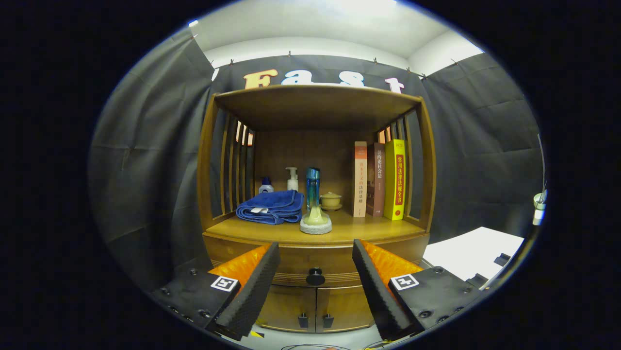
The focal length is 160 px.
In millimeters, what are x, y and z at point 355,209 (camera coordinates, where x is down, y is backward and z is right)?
(104, -498, 134)

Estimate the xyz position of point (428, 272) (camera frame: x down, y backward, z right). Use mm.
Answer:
(64, -61, 69)

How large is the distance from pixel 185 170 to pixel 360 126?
1.06 m

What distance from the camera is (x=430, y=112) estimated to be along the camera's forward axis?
39.82 inches

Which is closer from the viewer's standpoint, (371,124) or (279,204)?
(279,204)

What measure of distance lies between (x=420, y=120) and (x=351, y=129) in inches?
13.32

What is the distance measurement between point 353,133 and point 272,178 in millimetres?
425

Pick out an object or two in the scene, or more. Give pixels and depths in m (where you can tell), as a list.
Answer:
- round stone coaster [316,220]: 0.356 m
- white table [473,253]
- folded blue towel [271,206]: 0.438 m
- tall blue bottle [312,187]: 0.611 m
- white pump bottle [292,178]: 0.637 m
- small blue-capped bottle [266,185]: 0.626 m

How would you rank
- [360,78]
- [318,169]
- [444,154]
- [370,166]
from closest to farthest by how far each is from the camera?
[370,166] → [318,169] → [444,154] → [360,78]

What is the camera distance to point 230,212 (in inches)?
17.70

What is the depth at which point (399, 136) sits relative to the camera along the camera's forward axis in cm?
46.2

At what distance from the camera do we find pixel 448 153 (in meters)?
0.93

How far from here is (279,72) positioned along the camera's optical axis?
3.414 ft

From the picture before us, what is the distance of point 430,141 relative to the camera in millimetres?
306

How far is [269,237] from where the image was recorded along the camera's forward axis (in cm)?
32.3

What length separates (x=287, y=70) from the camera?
104.6 cm

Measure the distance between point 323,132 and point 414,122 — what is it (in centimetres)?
88.4
